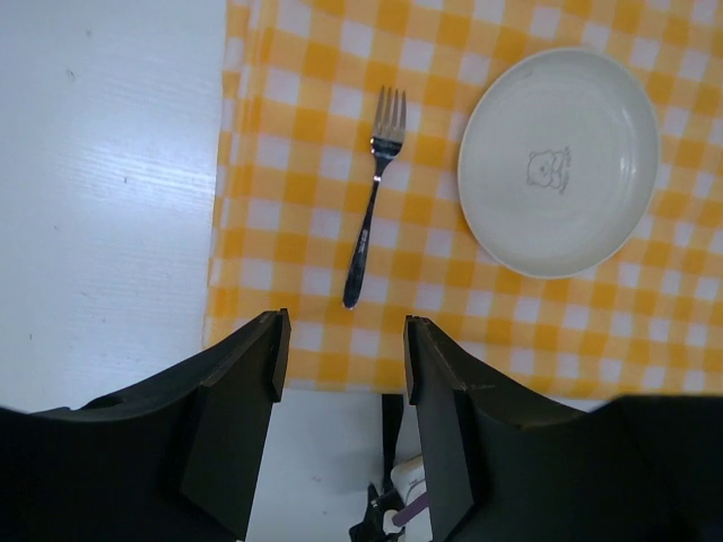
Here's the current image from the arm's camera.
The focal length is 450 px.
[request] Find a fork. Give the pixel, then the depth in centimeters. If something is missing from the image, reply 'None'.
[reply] [372, 209], 37.9 centimetres
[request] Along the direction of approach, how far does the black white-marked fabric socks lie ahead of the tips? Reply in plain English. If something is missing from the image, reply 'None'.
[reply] None
